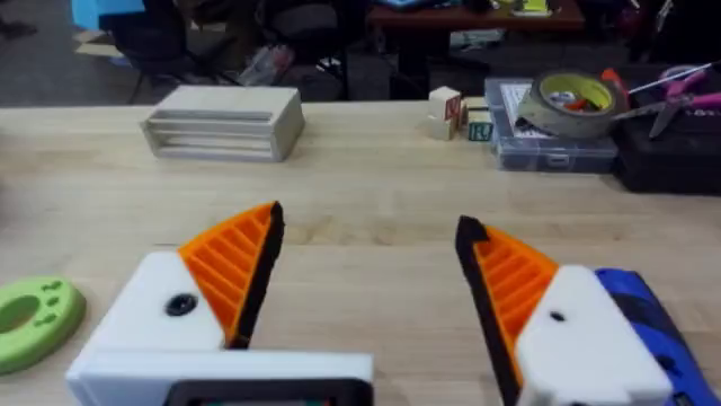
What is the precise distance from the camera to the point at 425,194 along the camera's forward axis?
0.475 meters

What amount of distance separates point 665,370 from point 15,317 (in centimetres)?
51.7

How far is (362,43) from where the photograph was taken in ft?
11.275

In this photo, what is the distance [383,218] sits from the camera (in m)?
0.447

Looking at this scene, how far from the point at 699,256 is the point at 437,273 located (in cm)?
24.6

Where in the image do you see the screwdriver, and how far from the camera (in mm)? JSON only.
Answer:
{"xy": [647, 316], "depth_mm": 300}

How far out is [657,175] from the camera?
438 mm

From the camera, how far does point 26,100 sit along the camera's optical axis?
2.929 m

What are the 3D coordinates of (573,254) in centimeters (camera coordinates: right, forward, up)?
(20.1, 39.6, -5.6)

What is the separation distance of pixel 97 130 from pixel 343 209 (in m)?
0.434

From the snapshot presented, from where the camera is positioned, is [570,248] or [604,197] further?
[604,197]

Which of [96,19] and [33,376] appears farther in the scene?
[96,19]

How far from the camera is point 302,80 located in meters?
2.884

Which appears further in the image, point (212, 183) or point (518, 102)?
point (518, 102)

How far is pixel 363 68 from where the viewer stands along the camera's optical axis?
9.993 feet

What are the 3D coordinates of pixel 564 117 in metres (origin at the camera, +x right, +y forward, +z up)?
(0.226, 0.466, 0.089)

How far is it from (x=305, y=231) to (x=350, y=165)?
126 millimetres

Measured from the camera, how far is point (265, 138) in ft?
1.733
